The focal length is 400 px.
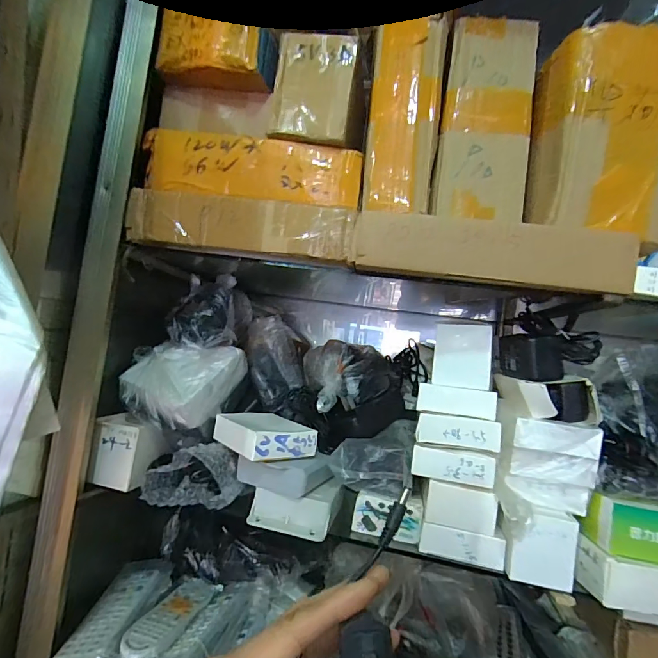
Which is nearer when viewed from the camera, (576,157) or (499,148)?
(576,157)

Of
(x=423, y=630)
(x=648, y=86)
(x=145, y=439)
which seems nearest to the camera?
(x=648, y=86)

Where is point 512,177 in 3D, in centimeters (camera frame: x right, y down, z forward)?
(18.9, -15.6, 40.8)

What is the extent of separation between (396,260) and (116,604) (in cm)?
50.1

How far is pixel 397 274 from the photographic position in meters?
0.37

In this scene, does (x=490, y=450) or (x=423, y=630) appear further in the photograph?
(x=423, y=630)

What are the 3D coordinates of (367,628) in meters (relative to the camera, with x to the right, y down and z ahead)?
(0.021, 0.159, 0.210)

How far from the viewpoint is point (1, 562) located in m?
0.38

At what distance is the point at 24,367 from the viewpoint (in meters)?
0.25

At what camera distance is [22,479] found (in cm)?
40.2

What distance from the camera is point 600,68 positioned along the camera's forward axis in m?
0.36

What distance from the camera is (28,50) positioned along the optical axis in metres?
0.33

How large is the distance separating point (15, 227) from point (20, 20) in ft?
0.54

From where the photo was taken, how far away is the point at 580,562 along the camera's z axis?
37.2 cm

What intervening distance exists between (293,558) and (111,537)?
24.3cm

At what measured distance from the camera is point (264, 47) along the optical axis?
42.4cm

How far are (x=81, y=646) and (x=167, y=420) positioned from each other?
0.740 feet

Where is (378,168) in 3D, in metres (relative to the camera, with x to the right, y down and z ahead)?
(0.051, -0.165, 0.408)

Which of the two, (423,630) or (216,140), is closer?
(216,140)

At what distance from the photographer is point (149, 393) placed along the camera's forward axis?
1.473 feet

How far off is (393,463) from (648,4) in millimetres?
527

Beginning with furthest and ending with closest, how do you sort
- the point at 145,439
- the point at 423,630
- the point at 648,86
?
the point at 423,630, the point at 145,439, the point at 648,86

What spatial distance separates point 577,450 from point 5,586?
571 mm
